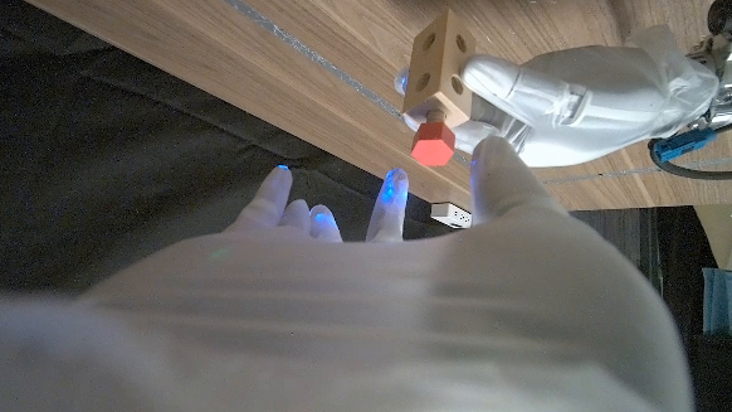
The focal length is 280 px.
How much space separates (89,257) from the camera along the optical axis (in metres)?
0.43

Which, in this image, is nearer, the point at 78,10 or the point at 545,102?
the point at 545,102

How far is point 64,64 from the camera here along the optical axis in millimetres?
429

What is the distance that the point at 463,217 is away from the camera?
965 mm

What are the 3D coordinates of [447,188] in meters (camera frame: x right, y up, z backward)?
(0.231, 0.046, -0.807)

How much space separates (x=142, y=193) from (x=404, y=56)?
0.48 metres

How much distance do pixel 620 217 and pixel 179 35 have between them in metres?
2.00

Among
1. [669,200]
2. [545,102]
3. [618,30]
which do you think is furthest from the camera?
[669,200]

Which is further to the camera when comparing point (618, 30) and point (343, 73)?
point (343, 73)

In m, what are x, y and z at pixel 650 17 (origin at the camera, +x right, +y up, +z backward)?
(0.268, 0.164, -0.274)

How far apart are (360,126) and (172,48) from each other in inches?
12.90

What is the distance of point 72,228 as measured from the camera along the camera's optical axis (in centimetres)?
42.3

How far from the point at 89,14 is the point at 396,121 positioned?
1.583ft

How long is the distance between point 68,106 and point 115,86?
0.07 meters

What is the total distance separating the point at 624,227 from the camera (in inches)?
59.81

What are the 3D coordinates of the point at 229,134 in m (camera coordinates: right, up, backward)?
(-0.281, 0.135, -0.570)

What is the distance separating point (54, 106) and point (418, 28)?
54.6cm

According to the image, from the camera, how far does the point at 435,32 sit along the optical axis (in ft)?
0.59

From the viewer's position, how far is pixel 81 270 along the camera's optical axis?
1.394ft

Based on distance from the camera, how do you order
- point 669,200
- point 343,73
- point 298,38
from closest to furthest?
point 298,38
point 343,73
point 669,200

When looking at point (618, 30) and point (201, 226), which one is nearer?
point (618, 30)

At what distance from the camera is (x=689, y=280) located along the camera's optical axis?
1.18 meters

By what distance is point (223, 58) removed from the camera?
1.439 ft
